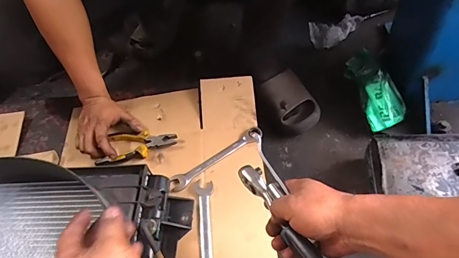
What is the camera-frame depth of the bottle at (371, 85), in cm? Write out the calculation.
Edges: (357, 53), (392, 126)
Physical size across the line of sight ≈ 18.6 cm
Size in the image = √((392 − 357)² + (126 − 53)²) = 81 px
Focal length ≈ 350 px
Depth = focal length × physical size ÷ size in the image = 350 × 18.6 ÷ 81 = 80.4 cm
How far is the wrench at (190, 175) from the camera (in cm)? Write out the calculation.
Edges: (169, 188), (261, 131)
Physical size across the line of sight ≈ 21.8 cm
Size in the image = √((261 − 169)² + (188 − 131)²) = 108 px
Depth = focal length × physical size ÷ size in the image = 350 × 21.8 ÷ 108 = 70.6 cm
